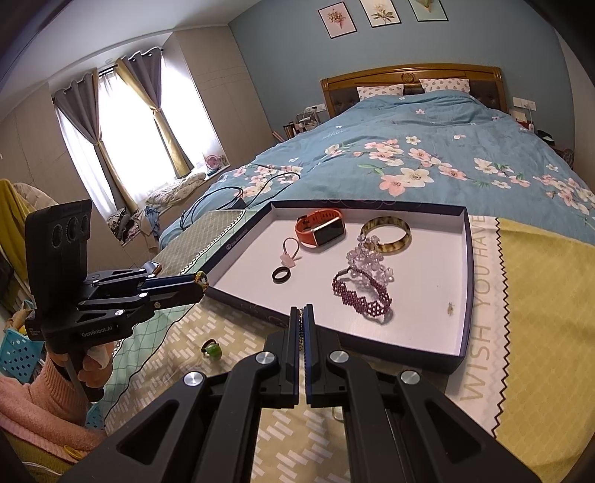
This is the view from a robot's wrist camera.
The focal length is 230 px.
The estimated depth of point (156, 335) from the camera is 25.5 cm.
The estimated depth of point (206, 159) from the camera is 239.9 cm.
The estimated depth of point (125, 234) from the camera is 165.6 cm.
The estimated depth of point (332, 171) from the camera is 59.4 cm.
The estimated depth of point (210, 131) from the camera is 213.2 cm.
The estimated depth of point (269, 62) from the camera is 197.7 cm.
